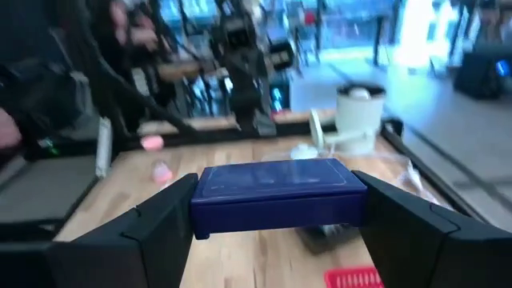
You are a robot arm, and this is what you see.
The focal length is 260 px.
Please estimate the real-world length of the dark blue block at (x=280, y=196), taking its longest visible dimension.
Answer: 6.1 centimeters.
How far into the scene is the dark blue block at (x=280, y=196), counting from the camera?
Answer: 8.9 centimeters.
